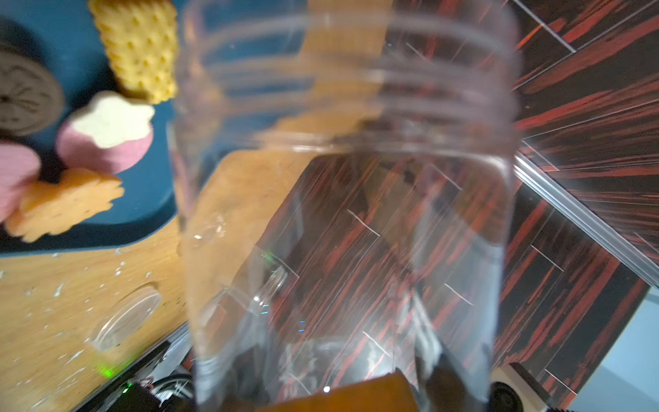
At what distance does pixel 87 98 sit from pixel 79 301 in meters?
0.173

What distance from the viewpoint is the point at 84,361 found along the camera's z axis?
25.1 cm

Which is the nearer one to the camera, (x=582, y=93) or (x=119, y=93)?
(x=119, y=93)

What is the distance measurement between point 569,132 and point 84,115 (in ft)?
2.088

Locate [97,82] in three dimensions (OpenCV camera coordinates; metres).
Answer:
(-0.113, -0.055, 0.108)

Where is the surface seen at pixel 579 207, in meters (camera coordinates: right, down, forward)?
(0.630, -0.003, 0.600)

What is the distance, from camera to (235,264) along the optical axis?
13.3 centimetres

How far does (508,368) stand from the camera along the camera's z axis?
0.189 metres

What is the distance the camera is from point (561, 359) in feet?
2.137

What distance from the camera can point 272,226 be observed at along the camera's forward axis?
5.39 inches

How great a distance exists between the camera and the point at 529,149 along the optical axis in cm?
53.8

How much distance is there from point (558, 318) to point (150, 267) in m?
0.941

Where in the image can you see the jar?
[342, 179]

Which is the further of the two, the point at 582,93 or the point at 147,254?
the point at 582,93

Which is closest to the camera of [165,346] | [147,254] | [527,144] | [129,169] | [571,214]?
[129,169]

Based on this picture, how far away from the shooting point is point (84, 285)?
0.603 ft

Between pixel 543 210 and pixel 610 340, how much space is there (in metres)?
0.423

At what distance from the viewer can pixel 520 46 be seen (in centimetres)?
34.5
